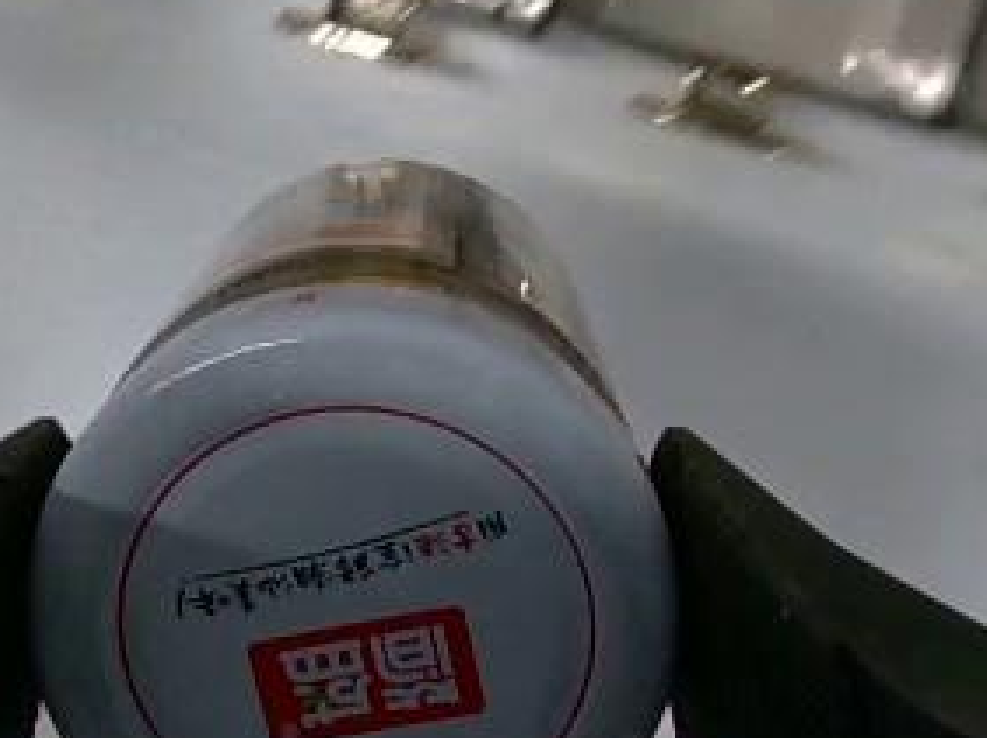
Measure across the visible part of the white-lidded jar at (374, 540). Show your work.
True span ≈ 5.8 cm
Opposite edges: (43, 676), (627, 438)
Span in the image = √((627 - 43)² + (676 - 438)²) = 631 px
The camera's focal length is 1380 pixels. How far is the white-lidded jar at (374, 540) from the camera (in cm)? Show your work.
Depth = focal length × true span / span in the image = 1380 × 5.8 / 631 = 12.7 cm
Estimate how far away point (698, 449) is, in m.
0.134
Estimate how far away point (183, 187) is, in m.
0.352
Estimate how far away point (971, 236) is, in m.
0.327
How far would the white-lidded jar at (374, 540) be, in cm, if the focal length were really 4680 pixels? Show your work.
Depth = focal length × true span / span in the image = 4680 × 5.8 / 631 = 43.0 cm
